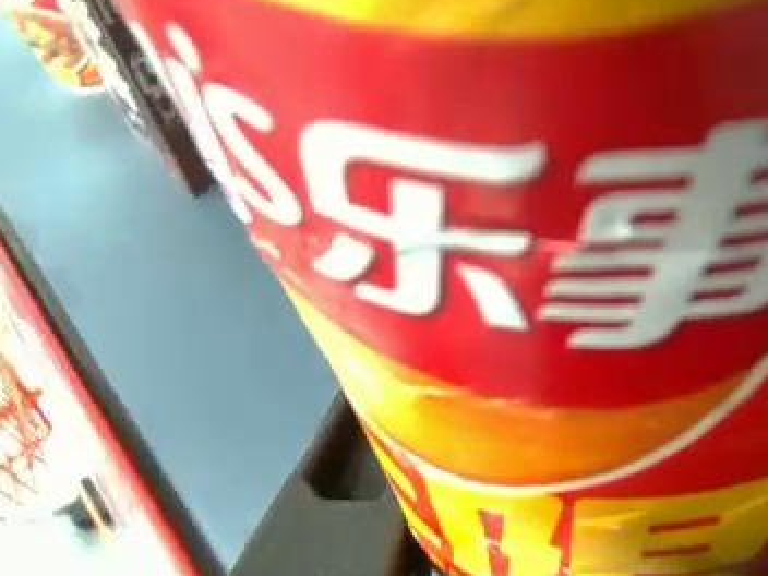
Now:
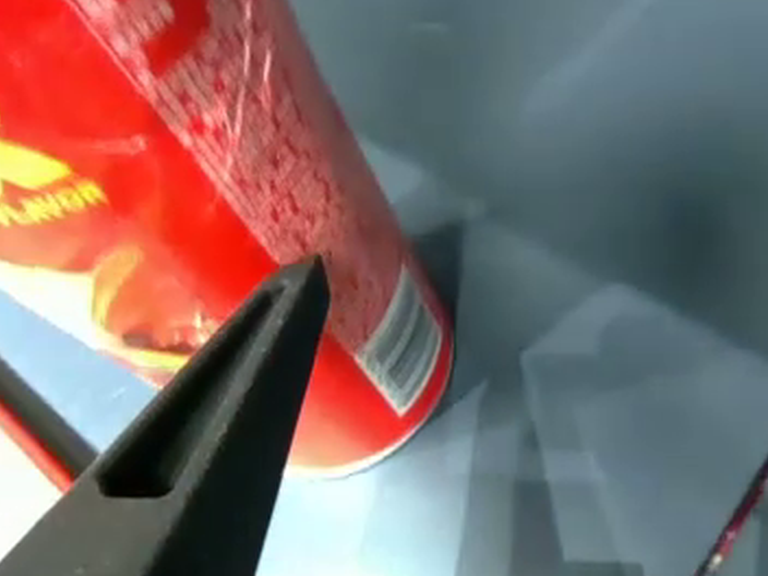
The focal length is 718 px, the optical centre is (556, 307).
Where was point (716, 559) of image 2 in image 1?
out of view
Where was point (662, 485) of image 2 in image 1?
out of view
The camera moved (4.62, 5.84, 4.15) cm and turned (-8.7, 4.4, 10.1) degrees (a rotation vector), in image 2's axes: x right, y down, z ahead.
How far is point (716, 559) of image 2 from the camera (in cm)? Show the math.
In image 1: out of view, so can't triangulate
Estimated depth ≈ 17.3 cm
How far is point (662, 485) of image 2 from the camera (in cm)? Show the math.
In image 1: out of view, so can't triangulate
Estimated depth ≈ 18.3 cm
